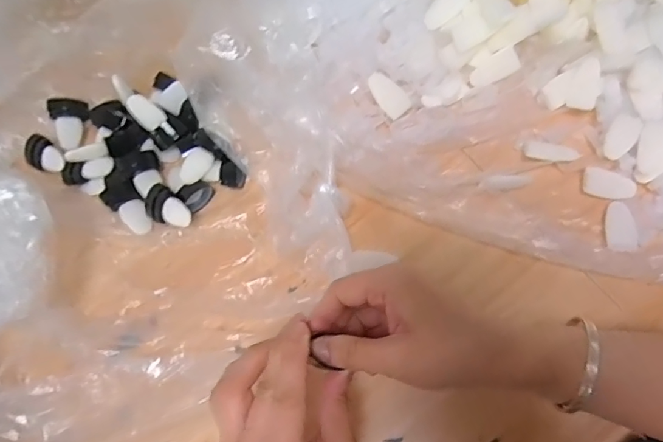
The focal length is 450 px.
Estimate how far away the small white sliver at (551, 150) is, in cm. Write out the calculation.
Endpoints: (522, 146), (580, 156)
Physical span ≈ 5.1 cm
Apparent span = √((580 - 522)² + (156 - 146)²) = 59 px
Distance from the camera = focal length × physical span / apparent span = 450 × 5.1 / 59 = 38.9 cm
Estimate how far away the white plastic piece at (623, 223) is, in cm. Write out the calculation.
Endpoints: (621, 201), (621, 251)
Physical span ≈ 4.2 cm
Apparent span = 251 - 201 = 50 px
Distance from the camera = focal length × physical span / apparent span = 450 × 4.2 / 50 = 37.8 cm
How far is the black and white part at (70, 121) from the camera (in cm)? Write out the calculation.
Endpoints: (67, 98), (67, 151)
Physical span ≈ 5.1 cm
Apparent span = 151 - 98 = 53 px
Distance from the camera = focal length × physical span / apparent span = 450 × 5.1 / 53 = 43.3 cm
